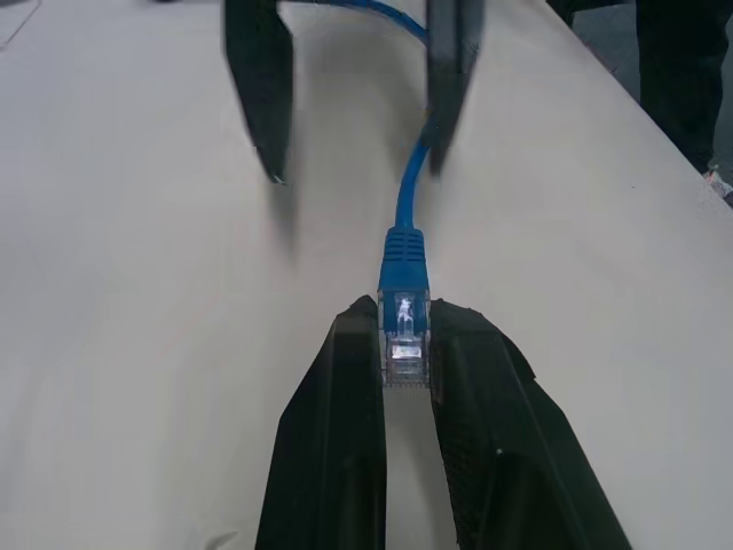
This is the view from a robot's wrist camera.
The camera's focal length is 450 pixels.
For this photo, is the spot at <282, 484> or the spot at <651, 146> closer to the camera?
spot at <282, 484>
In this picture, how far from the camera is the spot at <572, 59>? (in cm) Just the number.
20.5
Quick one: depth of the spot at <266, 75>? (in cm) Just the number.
12.6
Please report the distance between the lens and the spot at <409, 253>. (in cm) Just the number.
10.1
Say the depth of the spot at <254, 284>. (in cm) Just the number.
15.6
